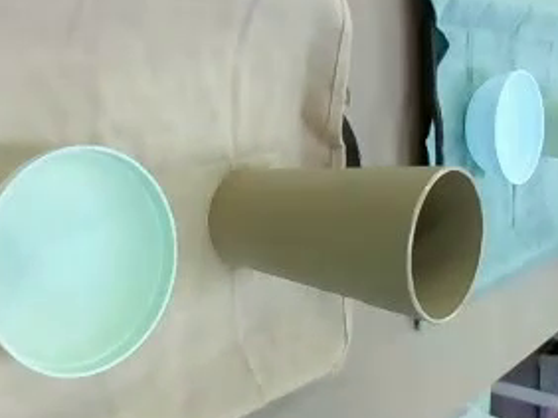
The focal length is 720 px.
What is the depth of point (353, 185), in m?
0.40
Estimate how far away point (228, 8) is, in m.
0.45
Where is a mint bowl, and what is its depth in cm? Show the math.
Location: (76, 260)
Edge pixels: (74, 147), (74, 377)
Apparent size = 377 − 147 = 230 px
Real size ≈ 11.9 cm
Distance = focal length × real size ÷ apparent size = 720 × 11.9 ÷ 230 = 37.3 cm
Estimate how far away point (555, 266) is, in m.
0.98
